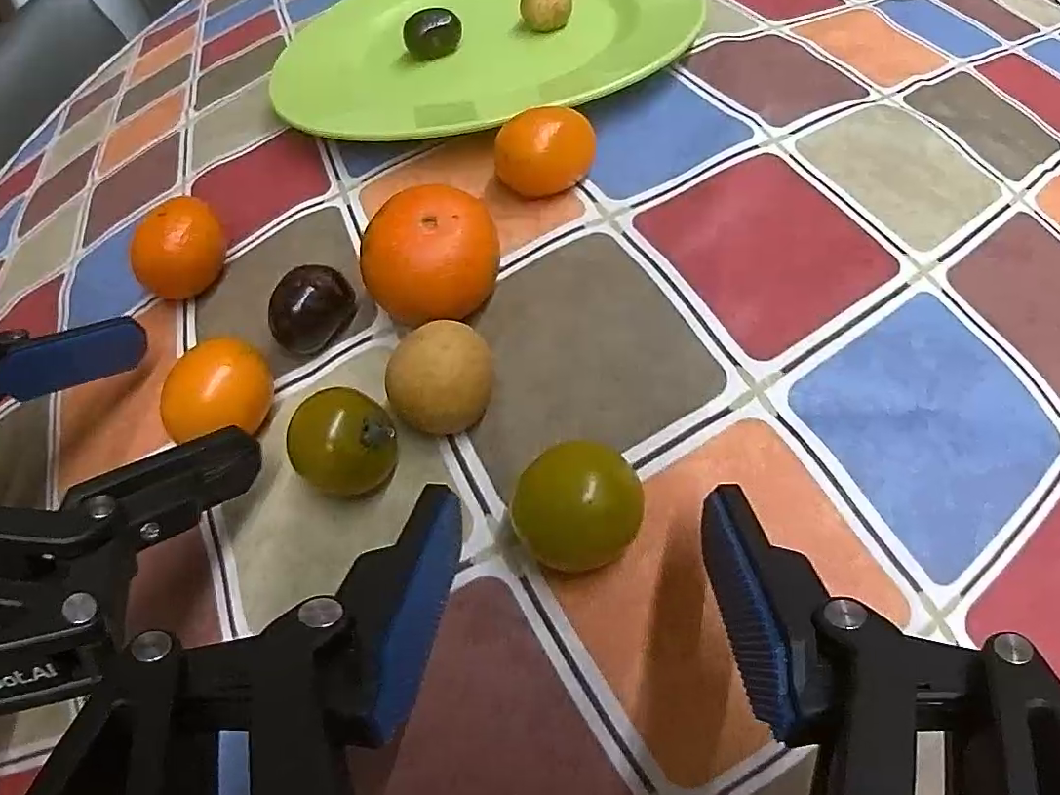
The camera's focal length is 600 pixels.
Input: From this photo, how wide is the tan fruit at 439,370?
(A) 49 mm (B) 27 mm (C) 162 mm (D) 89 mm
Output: B
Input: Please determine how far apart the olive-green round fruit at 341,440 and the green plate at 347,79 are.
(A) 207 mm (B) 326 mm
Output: A
